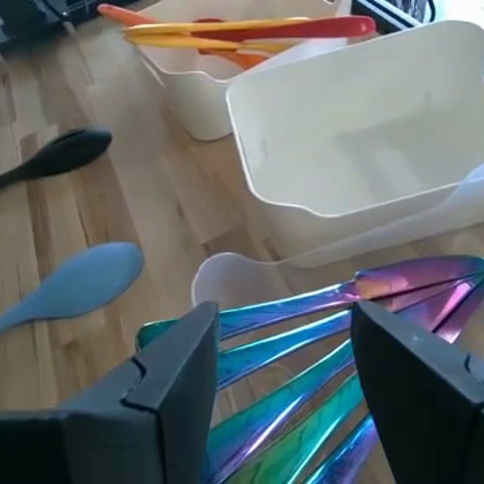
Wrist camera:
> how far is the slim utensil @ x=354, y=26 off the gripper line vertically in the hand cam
up 97 millimeters
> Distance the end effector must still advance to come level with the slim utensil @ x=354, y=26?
306 millimeters
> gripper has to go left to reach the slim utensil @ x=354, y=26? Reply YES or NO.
NO
